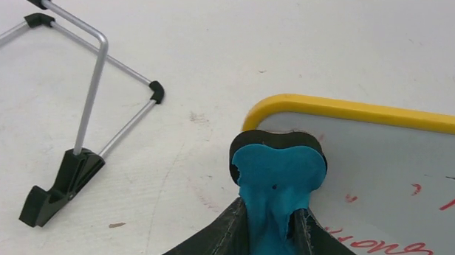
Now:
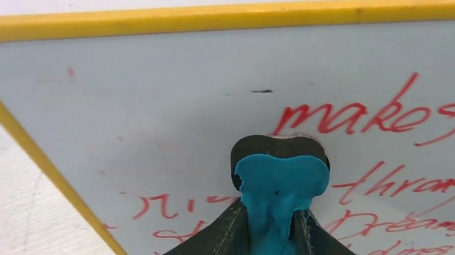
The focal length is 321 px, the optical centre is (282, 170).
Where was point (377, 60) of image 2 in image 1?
out of view
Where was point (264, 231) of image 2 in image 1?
moved
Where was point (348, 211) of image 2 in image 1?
out of view
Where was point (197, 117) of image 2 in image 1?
[391, 185]
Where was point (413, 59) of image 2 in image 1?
out of view
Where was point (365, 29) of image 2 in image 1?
out of view
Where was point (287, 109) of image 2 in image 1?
out of view
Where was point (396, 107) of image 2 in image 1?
out of view
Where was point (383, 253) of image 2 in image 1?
out of view
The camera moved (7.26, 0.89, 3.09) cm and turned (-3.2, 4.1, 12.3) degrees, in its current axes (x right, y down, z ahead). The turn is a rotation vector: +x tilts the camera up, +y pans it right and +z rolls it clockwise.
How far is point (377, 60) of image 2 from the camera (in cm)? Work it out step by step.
Match in image 1: out of view, so can't triangulate
Estimated depth: about 11.3 cm
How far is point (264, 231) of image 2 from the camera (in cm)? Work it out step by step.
Match in image 1: it moved, so can't triangulate
Estimated depth: about 13.8 cm
